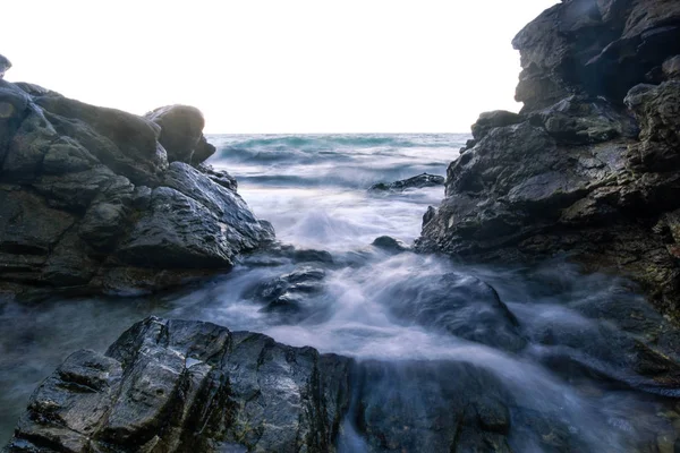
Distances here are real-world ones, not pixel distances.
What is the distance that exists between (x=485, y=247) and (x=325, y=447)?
167 inches

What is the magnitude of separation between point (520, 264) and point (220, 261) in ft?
14.6

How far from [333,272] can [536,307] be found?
9.91 ft

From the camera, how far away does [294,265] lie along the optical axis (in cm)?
649

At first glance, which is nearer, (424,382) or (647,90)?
(424,382)

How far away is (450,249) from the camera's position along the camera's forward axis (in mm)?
6199

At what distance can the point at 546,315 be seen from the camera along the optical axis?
4.20m

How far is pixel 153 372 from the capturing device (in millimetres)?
2330

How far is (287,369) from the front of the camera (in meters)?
2.86

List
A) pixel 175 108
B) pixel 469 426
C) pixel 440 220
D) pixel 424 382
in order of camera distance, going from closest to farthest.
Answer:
1. pixel 469 426
2. pixel 424 382
3. pixel 440 220
4. pixel 175 108

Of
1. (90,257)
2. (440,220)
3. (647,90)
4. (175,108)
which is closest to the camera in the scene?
(647,90)

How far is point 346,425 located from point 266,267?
3.84 meters

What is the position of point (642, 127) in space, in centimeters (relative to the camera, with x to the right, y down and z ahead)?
(339, -111, 419)

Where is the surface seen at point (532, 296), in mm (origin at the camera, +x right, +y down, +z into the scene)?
(2402, 871, 4664)

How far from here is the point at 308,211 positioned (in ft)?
35.8

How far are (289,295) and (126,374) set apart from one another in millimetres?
2769

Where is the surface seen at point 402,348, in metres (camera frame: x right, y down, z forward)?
(0.63, 1.22, 3.74)

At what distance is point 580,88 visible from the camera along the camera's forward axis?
656 cm

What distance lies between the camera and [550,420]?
9.26 feet

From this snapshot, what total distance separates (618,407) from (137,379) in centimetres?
349

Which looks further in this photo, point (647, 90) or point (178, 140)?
point (178, 140)

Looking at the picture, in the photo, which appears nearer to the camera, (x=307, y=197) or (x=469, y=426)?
(x=469, y=426)

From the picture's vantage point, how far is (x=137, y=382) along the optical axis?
89.0 inches
